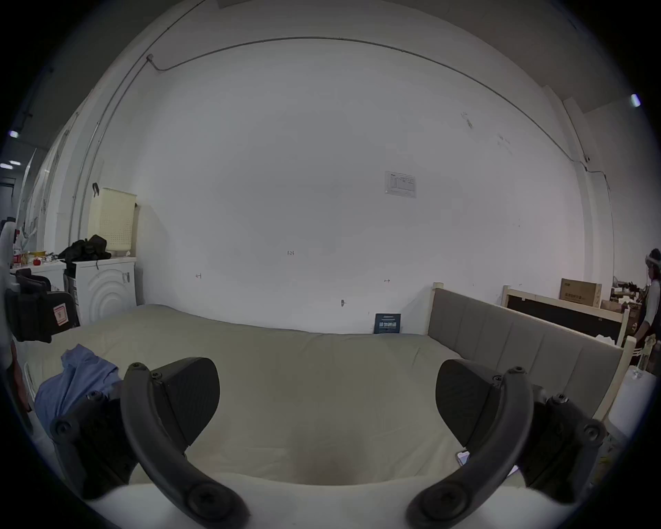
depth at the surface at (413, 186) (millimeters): 1180
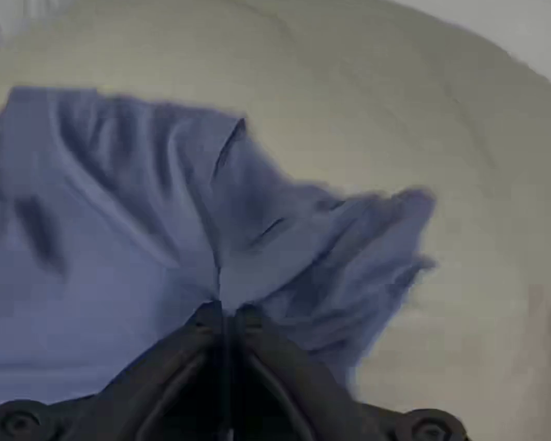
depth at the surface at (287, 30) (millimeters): 400
